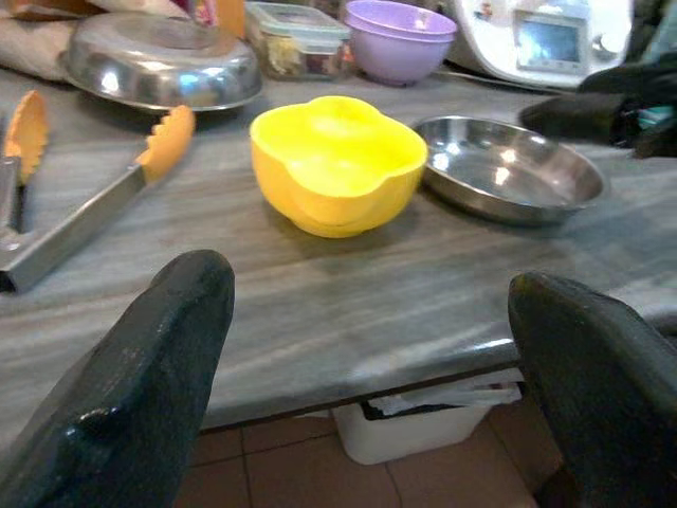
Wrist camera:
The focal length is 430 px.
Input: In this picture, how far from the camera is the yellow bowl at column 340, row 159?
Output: 0.298 m.
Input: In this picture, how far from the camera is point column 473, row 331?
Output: 0.222 m.
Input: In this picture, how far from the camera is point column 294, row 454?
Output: 0.868 m.
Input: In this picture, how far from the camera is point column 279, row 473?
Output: 0.838 m.
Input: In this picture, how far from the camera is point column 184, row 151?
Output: 0.326 m.
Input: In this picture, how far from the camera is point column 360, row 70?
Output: 0.566 m.
